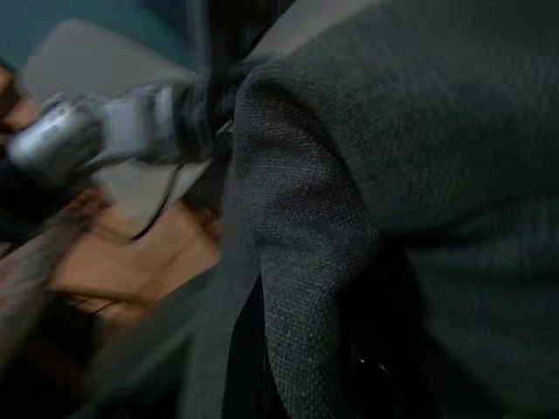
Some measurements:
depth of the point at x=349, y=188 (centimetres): 6.9
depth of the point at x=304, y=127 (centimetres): 7.0
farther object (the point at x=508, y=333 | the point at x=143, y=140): point at x=143, y=140
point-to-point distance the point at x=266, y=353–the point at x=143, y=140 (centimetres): 23.1
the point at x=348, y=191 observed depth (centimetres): 6.9
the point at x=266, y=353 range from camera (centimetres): 6.3
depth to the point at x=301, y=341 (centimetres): 6.1
